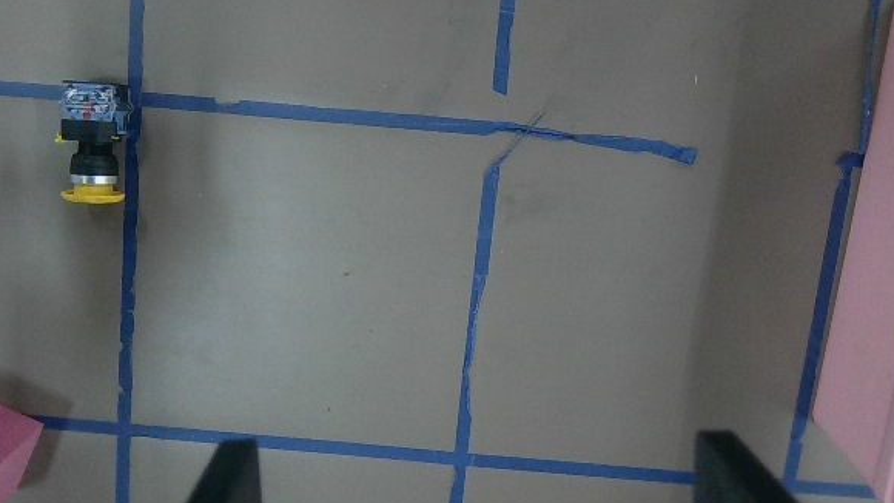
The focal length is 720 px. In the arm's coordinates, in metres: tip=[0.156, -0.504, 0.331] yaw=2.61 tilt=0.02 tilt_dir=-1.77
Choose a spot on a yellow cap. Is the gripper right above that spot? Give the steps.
Yellow cap: pixel (85, 192)
Spot straight below the gripper: (444, 238)
Offset right in the image ≈ -0.230 m
Offset up in the image ≈ 0.040 m
Image right, in the arm's axes = (cos(yaw), sin(yaw)) = (cos(2.61), sin(2.61)) = (-0.862, 0.507)
Image up, in the arm's axes = (-sin(yaw), cos(yaw)) = (-0.507, -0.862)
Move = offset right · image right + offset up · image up = -0.230 · (-0.862, 0.507) + 0.040 · (-0.507, -0.862) = (0.178, -0.151) m
Target = tip + move = (0.156, -0.504) + (0.178, -0.151) = (0.334, -0.655) m
Length of the move = √(0.178² + (-0.151)²) = 0.233 m
Lined up (within 0.02 m)? 0.233 ≥ 0.02, so no
